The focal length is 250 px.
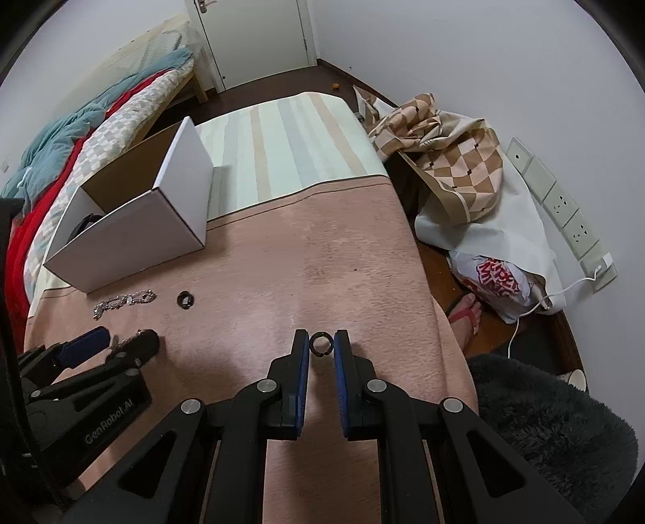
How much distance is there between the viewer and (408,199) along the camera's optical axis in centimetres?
65.2

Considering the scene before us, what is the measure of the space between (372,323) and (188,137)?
0.219m

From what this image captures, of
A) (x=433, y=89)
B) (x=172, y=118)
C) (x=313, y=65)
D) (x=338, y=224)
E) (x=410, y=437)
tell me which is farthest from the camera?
(x=313, y=65)

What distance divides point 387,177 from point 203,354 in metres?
0.206

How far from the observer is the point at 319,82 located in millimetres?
1425

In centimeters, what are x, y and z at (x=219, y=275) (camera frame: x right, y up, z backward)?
(-7.5, -0.1, -17.3)

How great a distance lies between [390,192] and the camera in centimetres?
19.5

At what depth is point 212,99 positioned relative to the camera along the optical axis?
161.0 cm

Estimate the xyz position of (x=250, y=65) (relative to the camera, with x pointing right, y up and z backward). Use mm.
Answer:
(-621, 1837, -1543)

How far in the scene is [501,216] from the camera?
478mm

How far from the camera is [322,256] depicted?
17.0 cm

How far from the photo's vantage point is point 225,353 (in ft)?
0.473

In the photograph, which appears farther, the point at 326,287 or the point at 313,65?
the point at 313,65

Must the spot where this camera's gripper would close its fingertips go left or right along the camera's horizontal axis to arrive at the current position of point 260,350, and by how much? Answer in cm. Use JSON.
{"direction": "left", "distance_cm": 3.8}

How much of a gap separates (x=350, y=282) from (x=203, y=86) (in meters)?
2.433

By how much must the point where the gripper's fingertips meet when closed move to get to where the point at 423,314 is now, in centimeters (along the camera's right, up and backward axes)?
(6.2, 1.2, -1.3)

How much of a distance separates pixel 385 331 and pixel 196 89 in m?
2.383

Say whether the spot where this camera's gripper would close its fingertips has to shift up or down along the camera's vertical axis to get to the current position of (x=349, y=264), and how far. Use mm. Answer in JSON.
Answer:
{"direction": "up", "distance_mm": 43}

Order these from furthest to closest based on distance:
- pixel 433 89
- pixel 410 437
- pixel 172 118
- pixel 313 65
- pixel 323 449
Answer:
pixel 313 65, pixel 172 118, pixel 433 89, pixel 323 449, pixel 410 437

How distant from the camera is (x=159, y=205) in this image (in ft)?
0.450

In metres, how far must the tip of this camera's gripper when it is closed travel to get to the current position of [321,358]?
0.014

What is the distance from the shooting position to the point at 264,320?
0.152 metres

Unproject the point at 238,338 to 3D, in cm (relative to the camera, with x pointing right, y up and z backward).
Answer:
(-5.2, -4.1, -14.8)

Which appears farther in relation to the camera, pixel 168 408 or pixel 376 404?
pixel 168 408

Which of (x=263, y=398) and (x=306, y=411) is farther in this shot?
(x=306, y=411)

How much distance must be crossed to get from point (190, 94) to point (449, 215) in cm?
236.9

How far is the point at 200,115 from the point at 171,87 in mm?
617
